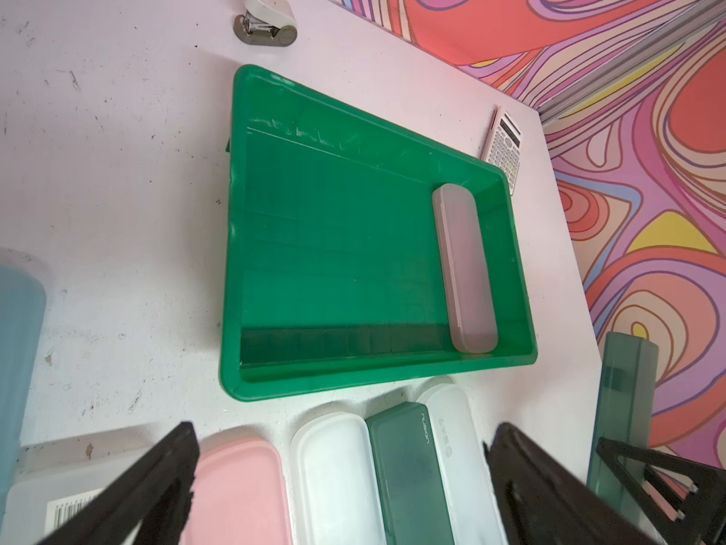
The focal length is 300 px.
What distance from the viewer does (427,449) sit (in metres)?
0.32

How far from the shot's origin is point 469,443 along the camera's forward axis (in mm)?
367

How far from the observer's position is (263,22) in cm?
31.1

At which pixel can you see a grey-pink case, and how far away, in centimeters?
(464,269), 40.8 centimeters

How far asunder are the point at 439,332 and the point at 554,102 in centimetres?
65.7

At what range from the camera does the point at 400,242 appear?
0.38m

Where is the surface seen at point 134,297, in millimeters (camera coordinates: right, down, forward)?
(-173, 18, 218)

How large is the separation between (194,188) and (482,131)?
50.3cm

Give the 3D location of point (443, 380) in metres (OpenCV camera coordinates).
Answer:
(0.097, 0.123, 0.383)

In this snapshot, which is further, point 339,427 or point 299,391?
point 339,427

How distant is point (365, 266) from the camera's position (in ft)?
1.13

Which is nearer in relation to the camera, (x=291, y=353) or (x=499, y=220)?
(x=291, y=353)

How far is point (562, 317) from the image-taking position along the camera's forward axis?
0.58m

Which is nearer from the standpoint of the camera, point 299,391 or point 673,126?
point 299,391

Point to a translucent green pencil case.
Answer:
(621, 400)

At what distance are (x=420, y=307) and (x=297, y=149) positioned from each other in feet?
0.73

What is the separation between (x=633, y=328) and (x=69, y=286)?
86.5 cm

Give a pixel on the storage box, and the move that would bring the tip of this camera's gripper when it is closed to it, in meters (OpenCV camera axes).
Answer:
[377, 377], offset (0.018, 0.032, 0.160)

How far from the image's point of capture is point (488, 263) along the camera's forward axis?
0.44m

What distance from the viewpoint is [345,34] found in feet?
1.35
